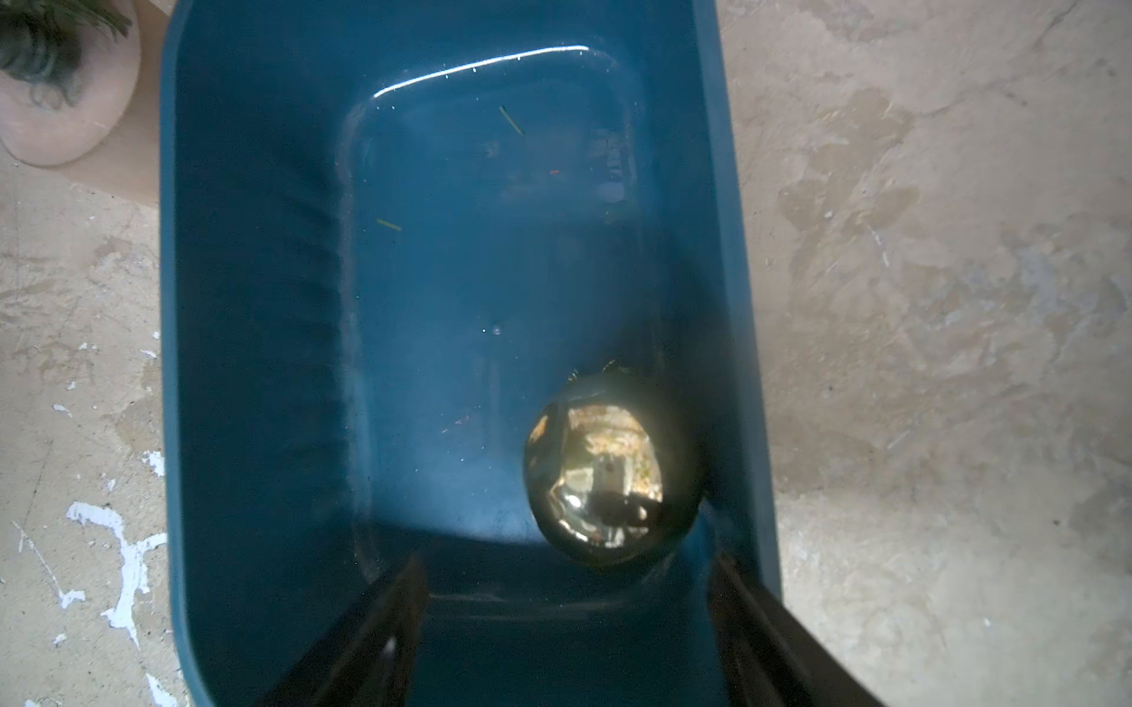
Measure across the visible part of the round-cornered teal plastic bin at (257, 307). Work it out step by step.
Actual size: about 16.6 cm
Edges: (163, 353), (755, 351)
Apparent size = sqrt((755 - 163)^2 + (353 - 351)^2) = 592 px
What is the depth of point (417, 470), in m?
0.17
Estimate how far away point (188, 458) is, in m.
0.12
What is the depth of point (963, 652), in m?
0.14
